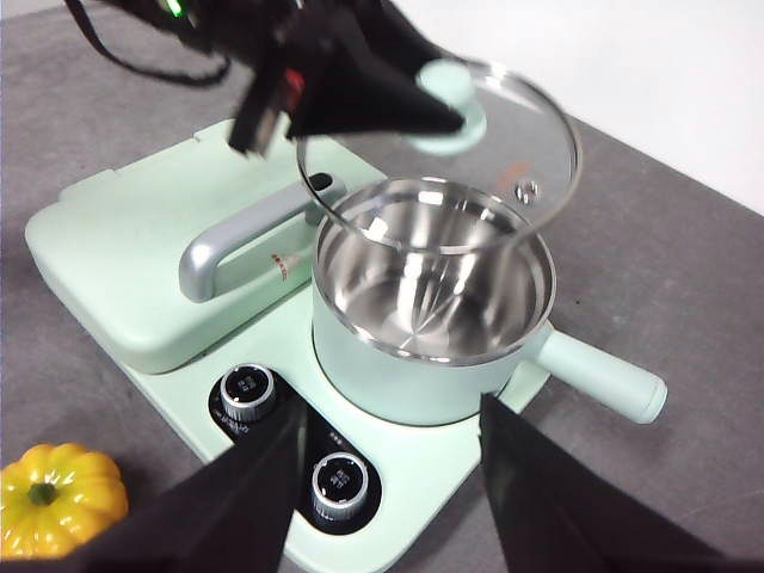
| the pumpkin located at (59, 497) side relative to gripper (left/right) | left |
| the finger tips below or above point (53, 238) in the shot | below |
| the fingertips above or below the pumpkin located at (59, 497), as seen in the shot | above |
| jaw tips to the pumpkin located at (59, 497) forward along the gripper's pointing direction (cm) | 14.2 |
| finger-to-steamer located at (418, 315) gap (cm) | 25.2 |
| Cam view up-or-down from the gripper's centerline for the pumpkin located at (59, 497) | down |
